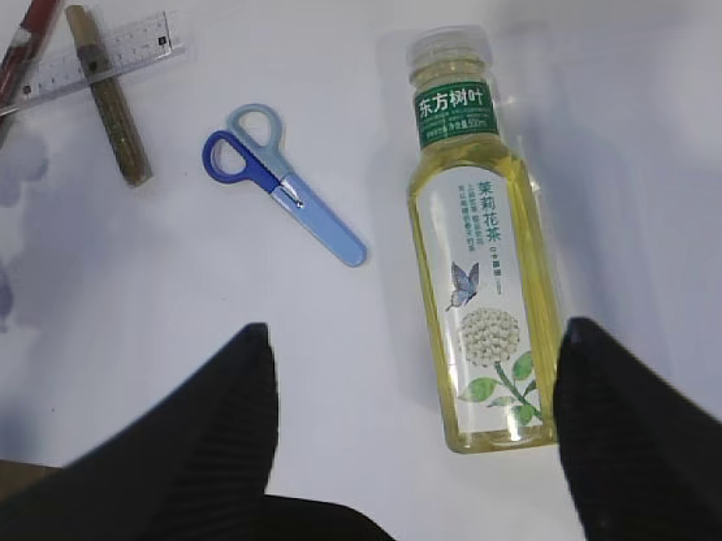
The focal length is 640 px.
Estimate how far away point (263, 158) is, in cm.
38.2
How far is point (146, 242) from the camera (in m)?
0.398
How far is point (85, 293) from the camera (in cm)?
40.3
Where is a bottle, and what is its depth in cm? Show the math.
Position in the image: (480, 285)
Endpoints: (446, 29), (513, 448)
Span in the image = √((513 - 446)² + (448 - 29)²) = 424 px
Actual span ≈ 20.3 cm
Depth = focal length · actual span / span in the image = 640 · 20.3 / 424 = 30.6 cm
